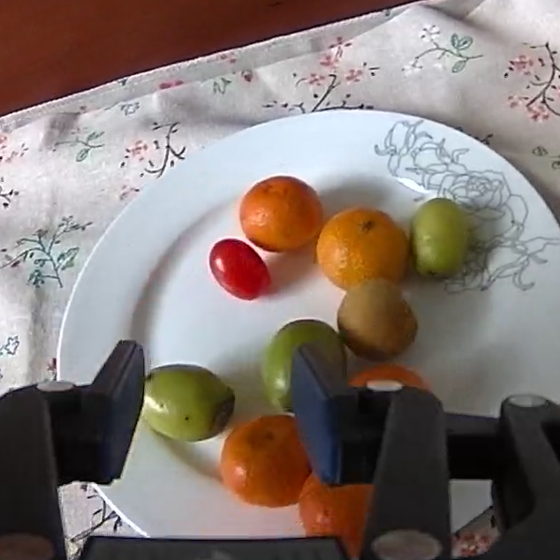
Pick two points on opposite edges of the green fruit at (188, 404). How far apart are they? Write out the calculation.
True size: about 2.9 cm
Edge pixels: (185, 444), (193, 364)
Apparent size = sqrt((193 - 185)^2 + (444 - 364)^2) = 80 px
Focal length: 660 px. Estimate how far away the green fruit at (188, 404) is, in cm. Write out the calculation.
Distance = focal length * true size / apparent size = 660 * 2.9 / 80 = 23.9 cm
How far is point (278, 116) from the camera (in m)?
0.34
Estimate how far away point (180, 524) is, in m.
0.20
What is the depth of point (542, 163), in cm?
25.7
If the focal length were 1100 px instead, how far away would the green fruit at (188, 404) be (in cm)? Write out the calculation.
Distance = focal length * true size / apparent size = 1100 * 2.9 / 80 = 39.9 cm
